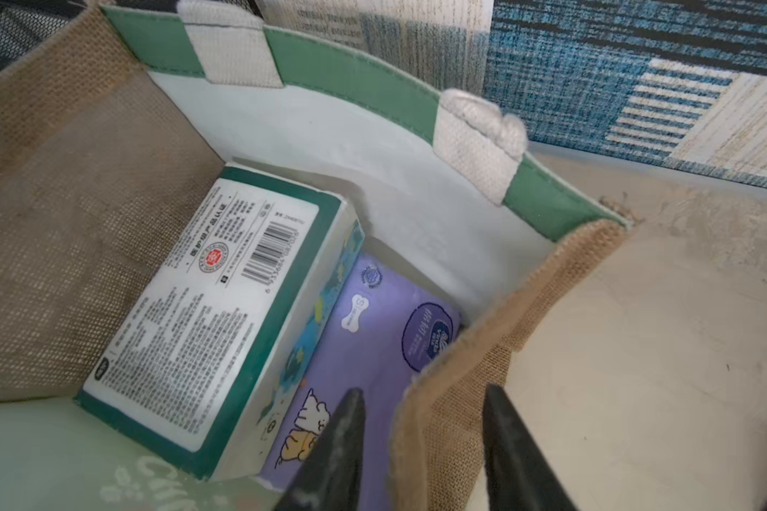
**Question:** Would you need to slide right to line up with the lilac pack?
**Answer:** no

**Question:** How far would the fingers have to move in a straight line to touch the canvas bag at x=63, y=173? Roughly is fine. Reply in plain English.
**Answer:** The separation between the fingertips and the canvas bag measures 8 in.

**Question:** How much further along its pointing direction must the tool tip go to reach the level of the lilac pack? Roughly is fine. Reply in plain English.
**Answer:** The forward offset of the lilac pack from the gripper's fingertips along the gripper's pointing direction is 5 in.

